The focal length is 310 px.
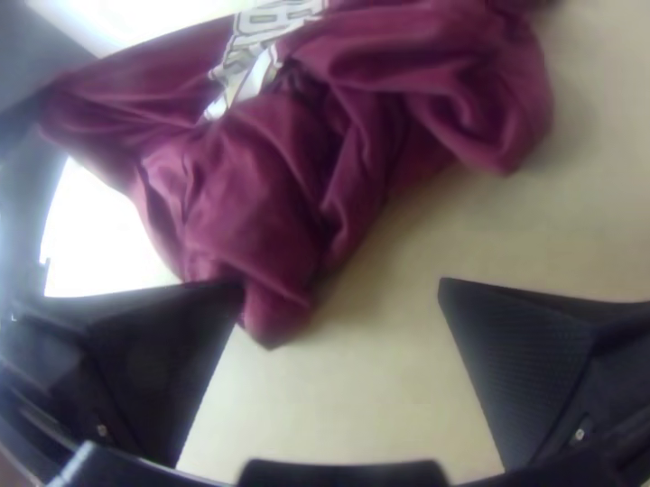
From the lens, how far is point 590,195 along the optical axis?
0.11 m

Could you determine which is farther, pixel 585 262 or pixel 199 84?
pixel 199 84

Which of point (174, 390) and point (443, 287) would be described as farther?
point (443, 287)

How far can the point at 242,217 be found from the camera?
13.7 centimetres

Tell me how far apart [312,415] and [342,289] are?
2.99 inches

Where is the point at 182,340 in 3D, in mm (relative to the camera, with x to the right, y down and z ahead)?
(-37, 26, 72)

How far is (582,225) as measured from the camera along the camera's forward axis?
0.11m

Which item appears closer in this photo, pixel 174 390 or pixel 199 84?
pixel 174 390

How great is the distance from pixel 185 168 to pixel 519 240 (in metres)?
0.19

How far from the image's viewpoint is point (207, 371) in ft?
0.28

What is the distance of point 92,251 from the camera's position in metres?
0.35

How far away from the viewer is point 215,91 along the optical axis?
19.8cm

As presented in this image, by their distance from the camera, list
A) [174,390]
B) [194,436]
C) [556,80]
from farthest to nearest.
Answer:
1. [194,436]
2. [556,80]
3. [174,390]

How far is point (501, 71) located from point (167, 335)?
179 millimetres

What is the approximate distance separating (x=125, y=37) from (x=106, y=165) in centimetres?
107.7

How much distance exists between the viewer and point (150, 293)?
68 mm

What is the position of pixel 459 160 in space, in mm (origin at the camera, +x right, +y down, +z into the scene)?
(71, -43, 149)

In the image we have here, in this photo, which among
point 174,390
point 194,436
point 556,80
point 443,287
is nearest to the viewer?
point 174,390

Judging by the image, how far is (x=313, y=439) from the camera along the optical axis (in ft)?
0.50

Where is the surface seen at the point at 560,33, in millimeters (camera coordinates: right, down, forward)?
(158, -136, 126)

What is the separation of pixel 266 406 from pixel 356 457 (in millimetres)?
63

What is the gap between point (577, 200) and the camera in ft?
0.37

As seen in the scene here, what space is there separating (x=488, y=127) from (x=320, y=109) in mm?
82
